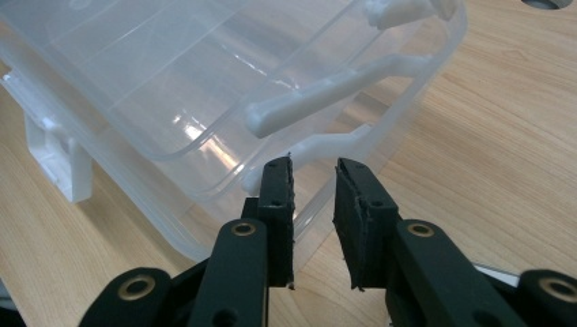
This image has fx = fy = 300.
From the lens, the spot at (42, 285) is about 206 mm away.
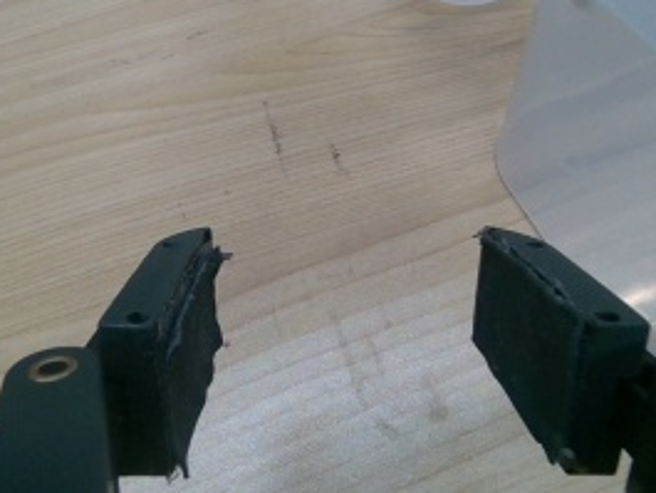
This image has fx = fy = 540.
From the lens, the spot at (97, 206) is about 208 mm away.
